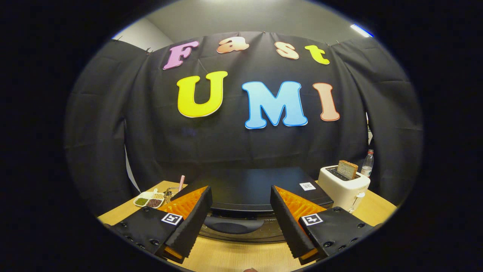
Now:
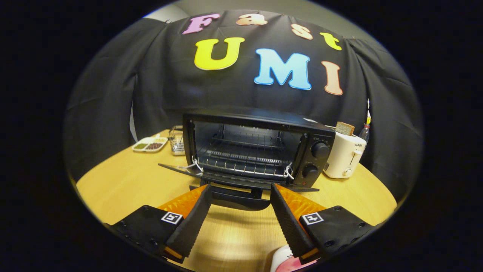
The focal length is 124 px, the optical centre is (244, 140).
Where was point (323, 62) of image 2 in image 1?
[314, 86]
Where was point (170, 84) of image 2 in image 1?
[159, 133]
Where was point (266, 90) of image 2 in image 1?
[259, 133]
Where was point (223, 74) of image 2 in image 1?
[210, 119]
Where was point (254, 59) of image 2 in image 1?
[241, 98]
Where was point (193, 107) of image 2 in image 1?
[186, 159]
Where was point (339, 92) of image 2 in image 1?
[336, 116]
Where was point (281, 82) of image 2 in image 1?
[275, 122]
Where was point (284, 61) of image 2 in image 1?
[274, 94]
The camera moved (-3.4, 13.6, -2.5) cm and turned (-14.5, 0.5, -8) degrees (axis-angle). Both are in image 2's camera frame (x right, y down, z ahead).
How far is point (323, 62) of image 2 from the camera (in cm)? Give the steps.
Match in image 1: (314, 86)
Lens distortion: too large to triangulate
Depth by eye ≈ 54.2 cm
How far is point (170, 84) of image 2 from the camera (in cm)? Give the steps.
Match in image 1: (159, 133)
Lens distortion: too large to triangulate
Depth by eye ≈ 60.7 cm
